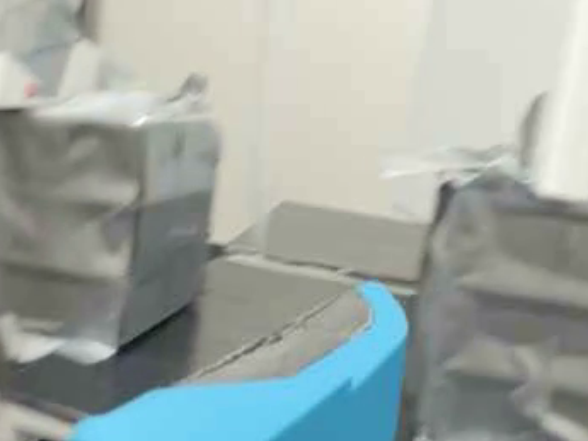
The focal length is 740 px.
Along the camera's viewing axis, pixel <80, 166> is 35.3 cm out.
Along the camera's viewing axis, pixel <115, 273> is 35.7 cm out.
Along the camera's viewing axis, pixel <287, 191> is 121.8 cm out.
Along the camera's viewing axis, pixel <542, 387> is 30.8 cm out.
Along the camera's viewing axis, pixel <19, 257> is 37.1 cm out.
